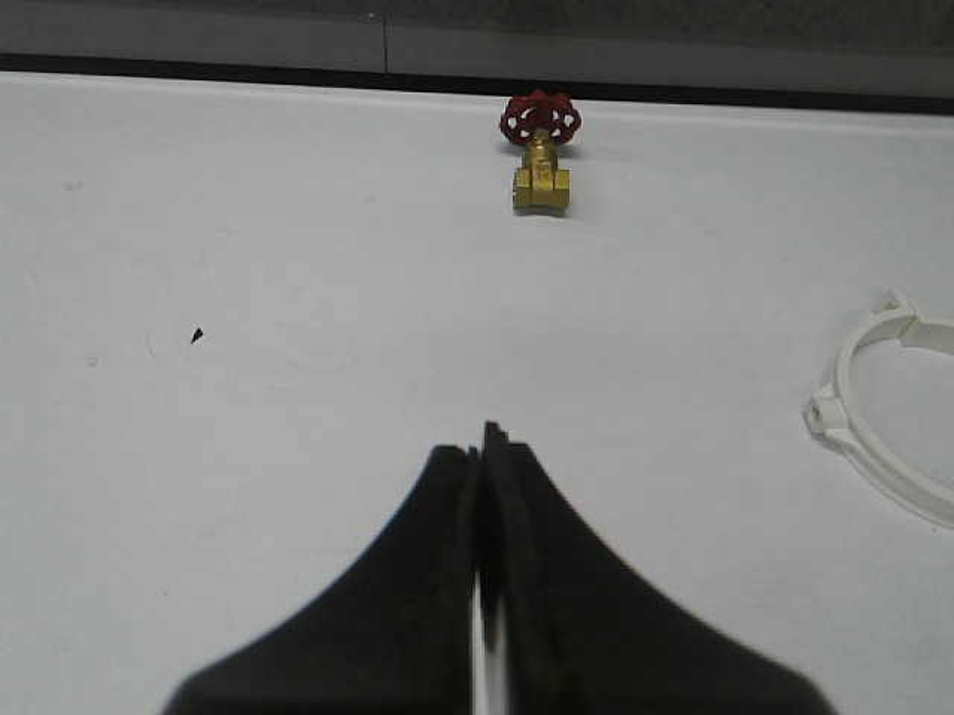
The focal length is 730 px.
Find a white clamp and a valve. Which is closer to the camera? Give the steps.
White clamp: pixel (832, 416), depth ~ 36.0 cm
Valve: pixel (541, 119), depth ~ 47.4 cm
Depths: 36.0 < 47.4
Closer: white clamp
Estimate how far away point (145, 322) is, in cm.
39.5
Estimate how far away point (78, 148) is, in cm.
48.0
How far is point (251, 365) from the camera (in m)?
0.381
